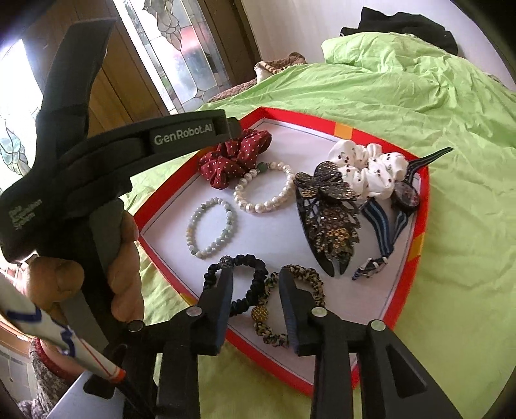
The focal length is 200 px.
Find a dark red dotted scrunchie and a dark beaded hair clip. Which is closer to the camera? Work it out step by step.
Dark red dotted scrunchie: pixel (235, 158), depth ≈ 21.9 cm
Dark beaded hair clip: pixel (328, 209), depth ≈ 13.6 cm
Depths: 13.6 < 21.9
Closer: dark beaded hair clip
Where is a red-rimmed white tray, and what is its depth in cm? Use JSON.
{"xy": [416, 244], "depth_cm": 12.8}
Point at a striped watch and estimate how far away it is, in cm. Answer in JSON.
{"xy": [383, 222], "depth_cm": 14.9}
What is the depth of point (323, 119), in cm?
23.3
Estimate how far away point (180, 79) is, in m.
0.68
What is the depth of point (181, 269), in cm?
17.9
